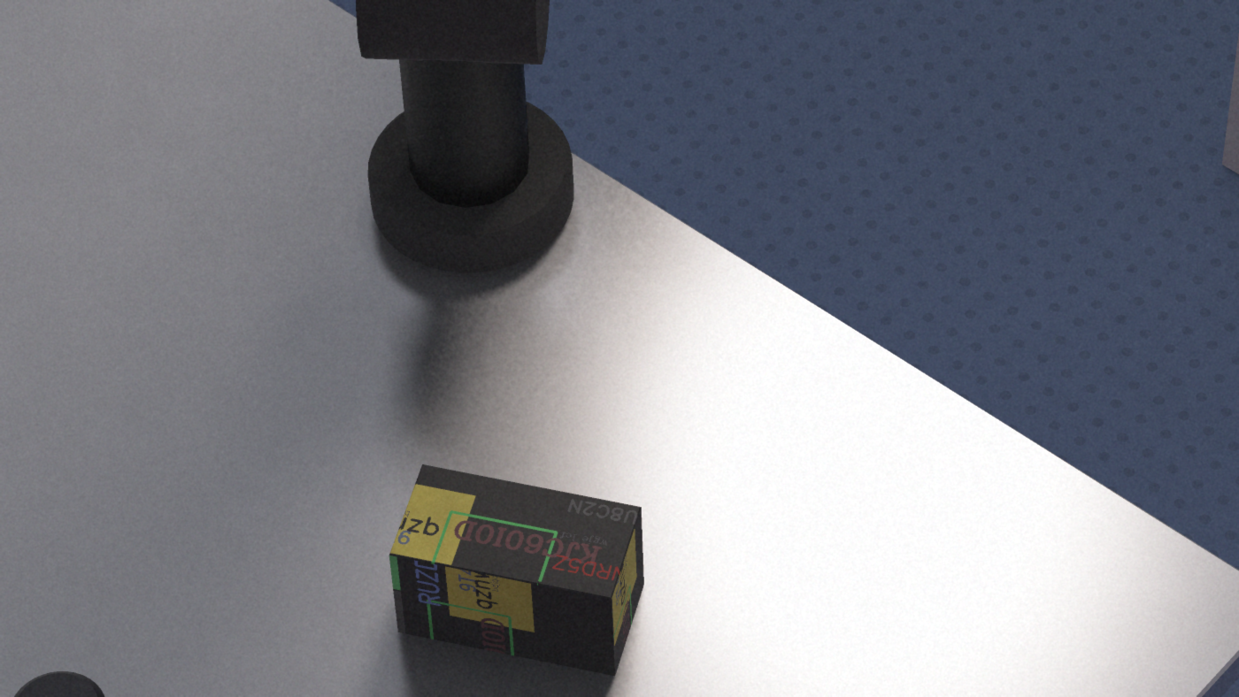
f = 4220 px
Camera-to-box @ x=518, y=569 range?
Answer:
2.37 metres
Point x=443, y=556 and point x=500, y=263: distance?
Answer:
0.28 metres
Estimate how far from the lens point x=443, y=556 is.
Answer:
2.38 metres
